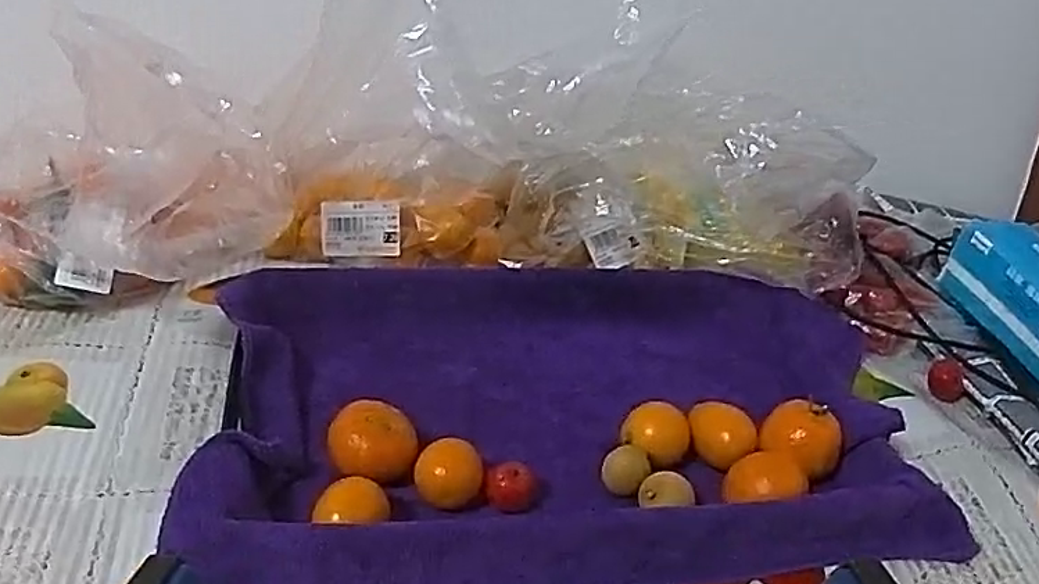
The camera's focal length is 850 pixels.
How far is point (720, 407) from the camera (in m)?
0.433
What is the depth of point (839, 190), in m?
0.498
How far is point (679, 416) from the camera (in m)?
0.425
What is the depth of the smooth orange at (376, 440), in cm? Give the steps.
True size ≈ 4.3 cm
Edges: (328, 430), (417, 450)
Apparent size = √((417 - 328)² + (450 - 430)²) = 91 px
Distance = focal length × true size / apparent size = 850 × 4.3 / 91 = 40.2 cm
